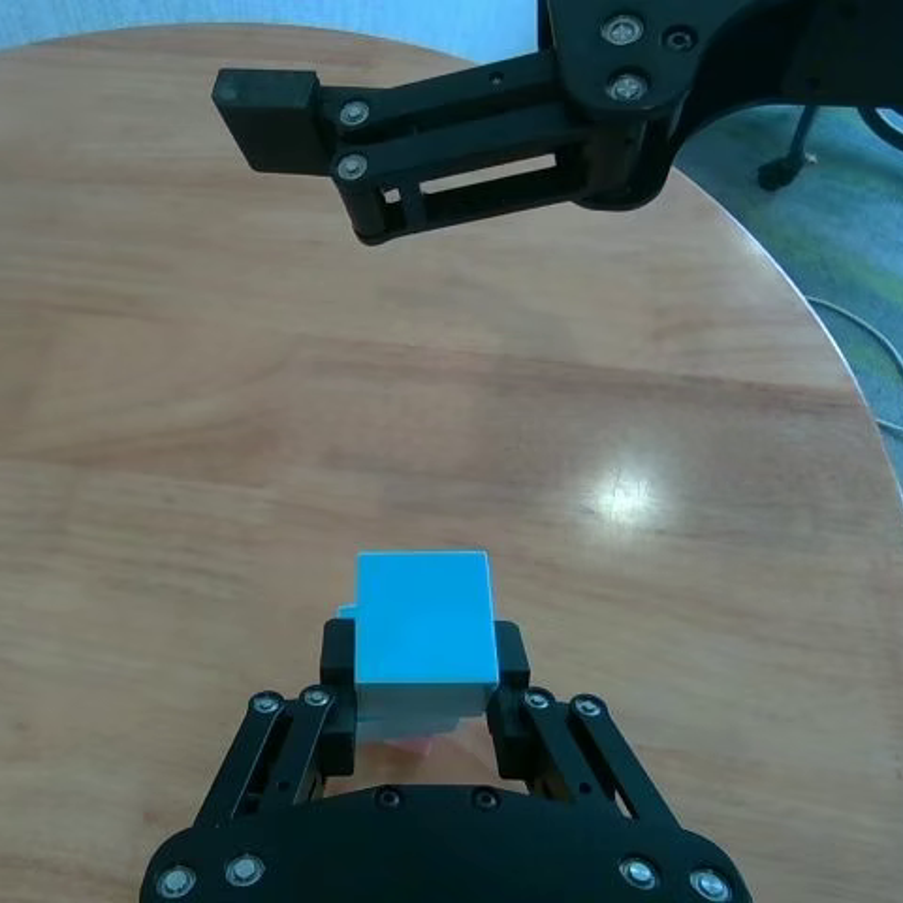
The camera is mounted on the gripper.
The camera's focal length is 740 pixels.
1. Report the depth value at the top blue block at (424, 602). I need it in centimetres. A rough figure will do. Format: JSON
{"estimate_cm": 16}
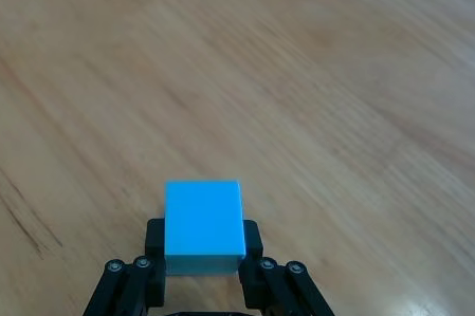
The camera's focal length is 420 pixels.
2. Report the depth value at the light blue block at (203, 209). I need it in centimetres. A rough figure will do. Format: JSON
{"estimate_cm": 16}
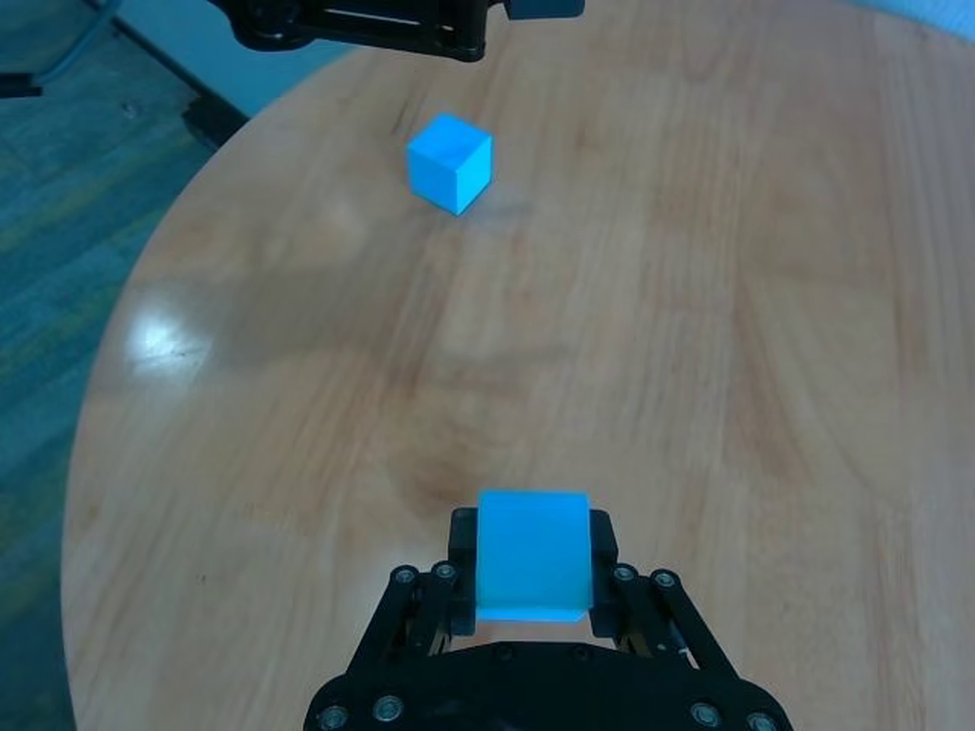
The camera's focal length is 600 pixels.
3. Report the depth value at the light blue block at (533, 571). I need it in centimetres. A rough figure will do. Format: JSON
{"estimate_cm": 15}
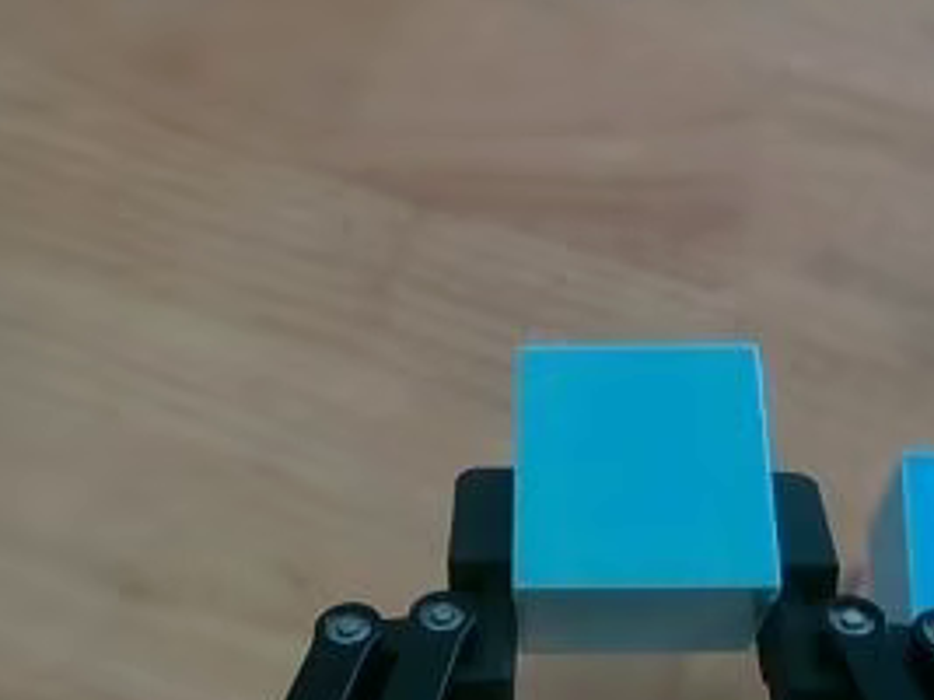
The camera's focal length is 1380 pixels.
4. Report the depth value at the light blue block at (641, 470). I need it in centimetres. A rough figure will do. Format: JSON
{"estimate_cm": 16}
